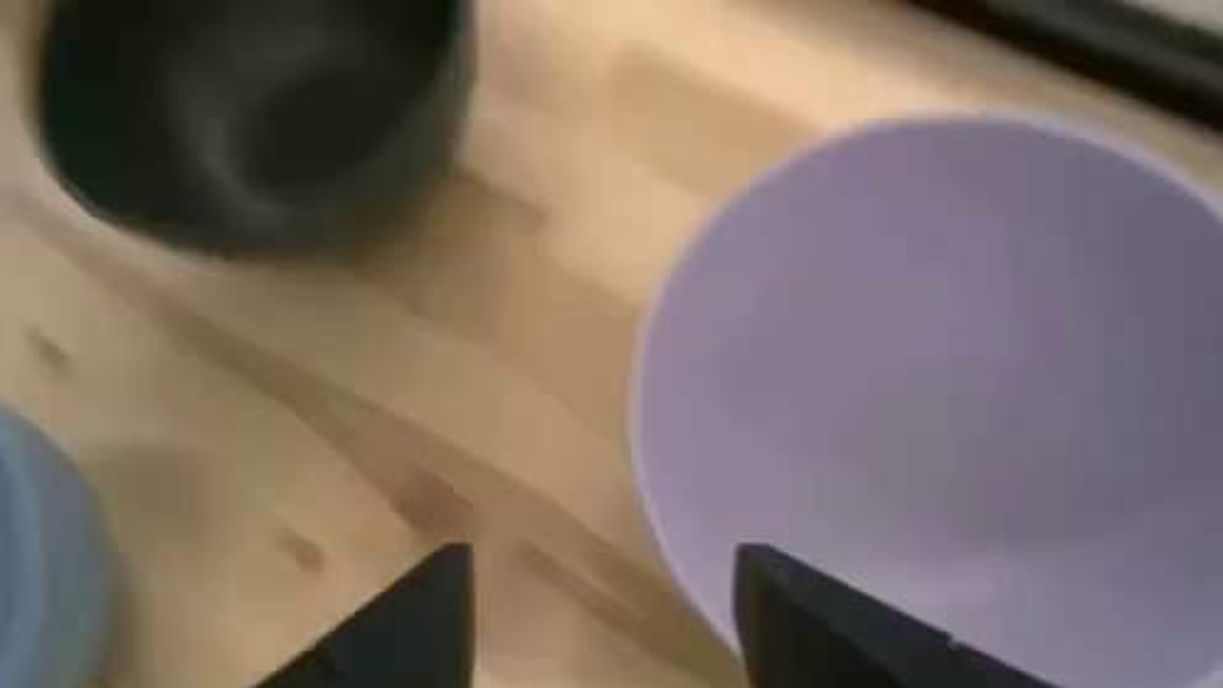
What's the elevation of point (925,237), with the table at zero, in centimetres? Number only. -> 4.6
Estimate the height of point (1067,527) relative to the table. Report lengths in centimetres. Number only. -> 1.8
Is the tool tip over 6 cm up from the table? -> yes
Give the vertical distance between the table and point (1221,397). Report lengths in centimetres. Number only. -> 5.5
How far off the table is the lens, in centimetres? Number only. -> 26.2
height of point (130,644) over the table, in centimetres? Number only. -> 0.0
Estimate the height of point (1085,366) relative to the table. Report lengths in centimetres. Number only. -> 3.3
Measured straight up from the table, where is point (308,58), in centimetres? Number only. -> 1.6
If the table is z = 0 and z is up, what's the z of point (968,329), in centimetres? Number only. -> 2.4
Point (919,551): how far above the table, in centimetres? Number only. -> 0.0
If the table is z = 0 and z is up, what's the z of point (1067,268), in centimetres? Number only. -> 4.6
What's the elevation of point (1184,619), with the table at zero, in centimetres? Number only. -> 5.7
